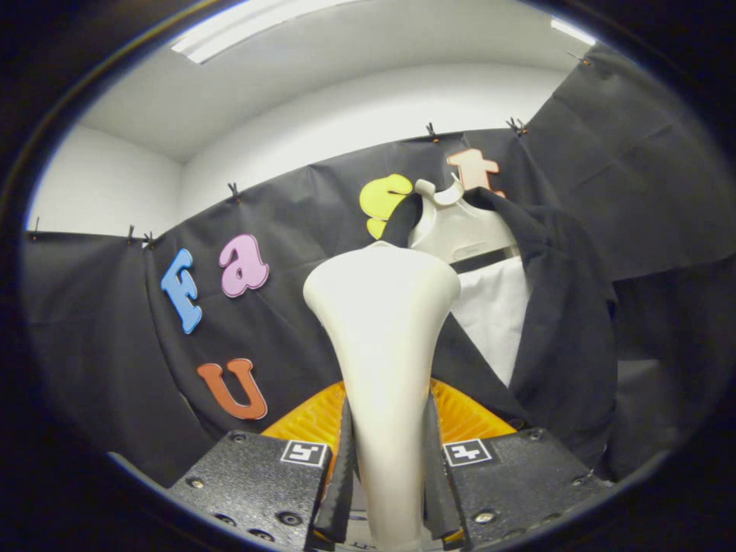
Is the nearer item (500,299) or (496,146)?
(500,299)

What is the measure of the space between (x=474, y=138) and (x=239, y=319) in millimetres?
1155

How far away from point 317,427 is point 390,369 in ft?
0.150

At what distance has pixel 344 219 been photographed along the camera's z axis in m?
0.726

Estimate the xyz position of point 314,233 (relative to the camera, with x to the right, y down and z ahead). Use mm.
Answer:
(-163, -148, 731)

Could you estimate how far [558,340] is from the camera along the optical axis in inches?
7.77

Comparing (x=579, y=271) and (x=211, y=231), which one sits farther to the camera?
(x=211, y=231)

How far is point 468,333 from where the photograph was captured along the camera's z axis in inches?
8.86

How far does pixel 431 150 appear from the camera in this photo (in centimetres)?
79.0

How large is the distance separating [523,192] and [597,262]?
696 mm

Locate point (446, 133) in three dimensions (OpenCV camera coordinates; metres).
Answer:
(0.292, -0.649, 0.783)

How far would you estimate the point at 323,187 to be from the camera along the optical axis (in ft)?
2.473

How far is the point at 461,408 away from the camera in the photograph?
0.305ft

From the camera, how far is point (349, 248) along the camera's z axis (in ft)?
2.324

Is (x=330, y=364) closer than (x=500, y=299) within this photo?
No

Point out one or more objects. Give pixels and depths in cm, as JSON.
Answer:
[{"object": "soft dark jacket", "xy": [569, 323], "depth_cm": 20.1}]

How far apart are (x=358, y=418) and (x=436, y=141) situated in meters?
1.005

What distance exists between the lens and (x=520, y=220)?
237 millimetres
